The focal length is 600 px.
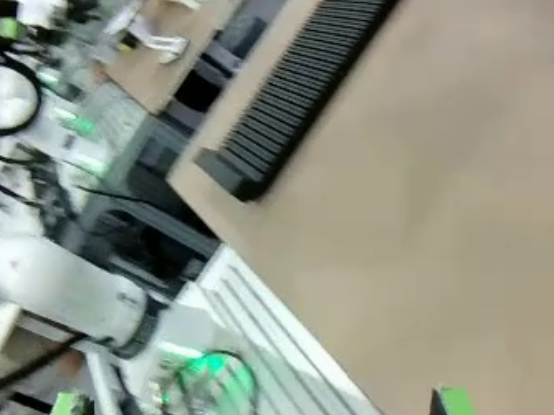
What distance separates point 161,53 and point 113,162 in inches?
17.73

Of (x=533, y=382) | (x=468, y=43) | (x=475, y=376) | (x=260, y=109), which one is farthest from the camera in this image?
(x=260, y=109)

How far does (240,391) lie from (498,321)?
53.3cm

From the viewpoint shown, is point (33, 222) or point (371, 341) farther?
point (33, 222)

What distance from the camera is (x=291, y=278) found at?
0.720 m

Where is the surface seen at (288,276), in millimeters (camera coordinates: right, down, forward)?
(15, 85, 725)

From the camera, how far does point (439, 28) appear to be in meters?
0.738

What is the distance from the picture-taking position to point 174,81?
1.837m

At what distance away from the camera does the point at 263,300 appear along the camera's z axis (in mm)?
996

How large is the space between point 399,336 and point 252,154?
1.348 ft

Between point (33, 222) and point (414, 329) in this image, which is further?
point (33, 222)

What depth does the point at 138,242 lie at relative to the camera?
97.63 inches

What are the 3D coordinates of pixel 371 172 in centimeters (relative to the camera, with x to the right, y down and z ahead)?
(11.3, -4.2, 70.6)

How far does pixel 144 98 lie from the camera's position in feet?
6.432

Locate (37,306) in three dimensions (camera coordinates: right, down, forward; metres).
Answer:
(-0.351, 0.144, 0.817)

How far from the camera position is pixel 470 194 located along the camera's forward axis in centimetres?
57.8

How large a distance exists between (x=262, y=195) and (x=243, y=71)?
0.349m

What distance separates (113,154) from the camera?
1.947m

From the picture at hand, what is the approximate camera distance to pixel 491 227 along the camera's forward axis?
53.9 centimetres

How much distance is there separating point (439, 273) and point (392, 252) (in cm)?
7.1

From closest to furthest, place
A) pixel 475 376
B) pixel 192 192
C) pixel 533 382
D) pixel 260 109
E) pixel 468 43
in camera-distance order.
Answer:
pixel 533 382 < pixel 475 376 < pixel 468 43 < pixel 260 109 < pixel 192 192

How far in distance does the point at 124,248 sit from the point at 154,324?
1550mm

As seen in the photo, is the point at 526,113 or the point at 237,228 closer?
the point at 526,113
